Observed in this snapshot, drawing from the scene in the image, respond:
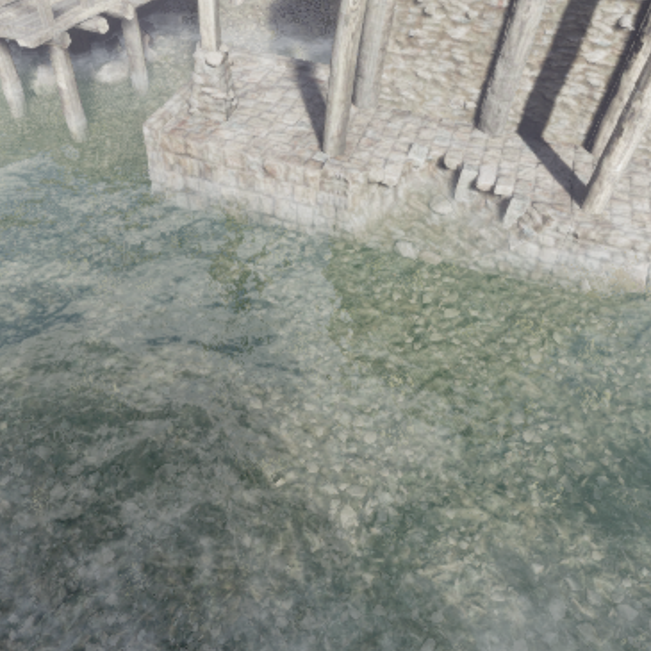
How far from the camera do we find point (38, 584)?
6.60 metres

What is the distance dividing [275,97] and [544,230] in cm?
613

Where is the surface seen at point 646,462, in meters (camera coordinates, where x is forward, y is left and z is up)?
(8.24, -4.46, -1.92)

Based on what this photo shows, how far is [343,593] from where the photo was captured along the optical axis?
675 centimetres

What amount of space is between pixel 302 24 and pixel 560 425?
1361 centimetres

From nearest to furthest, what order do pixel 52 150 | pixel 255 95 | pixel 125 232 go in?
pixel 125 232 < pixel 255 95 < pixel 52 150

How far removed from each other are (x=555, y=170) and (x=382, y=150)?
324 cm

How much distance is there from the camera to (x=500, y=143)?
37.7 ft

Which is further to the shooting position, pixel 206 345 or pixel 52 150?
pixel 52 150

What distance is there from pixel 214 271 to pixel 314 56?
8.35 meters

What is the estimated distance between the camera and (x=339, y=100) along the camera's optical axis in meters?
10.0

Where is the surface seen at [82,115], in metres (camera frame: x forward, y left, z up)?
(13.27, 5.78, 4.99)

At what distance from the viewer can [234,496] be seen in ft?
24.7

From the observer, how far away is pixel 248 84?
489 inches

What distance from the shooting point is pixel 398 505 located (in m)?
7.60

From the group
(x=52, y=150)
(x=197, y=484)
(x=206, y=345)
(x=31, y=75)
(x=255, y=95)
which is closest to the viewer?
(x=197, y=484)

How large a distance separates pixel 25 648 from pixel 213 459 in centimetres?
304

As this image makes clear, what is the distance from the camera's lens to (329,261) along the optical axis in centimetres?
1086

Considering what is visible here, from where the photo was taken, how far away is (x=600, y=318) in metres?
10.0

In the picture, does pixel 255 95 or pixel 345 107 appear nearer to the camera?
pixel 345 107

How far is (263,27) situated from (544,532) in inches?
596

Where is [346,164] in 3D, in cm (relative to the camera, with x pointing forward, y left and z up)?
(1041, -36, 291)

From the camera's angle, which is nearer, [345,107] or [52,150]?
[345,107]
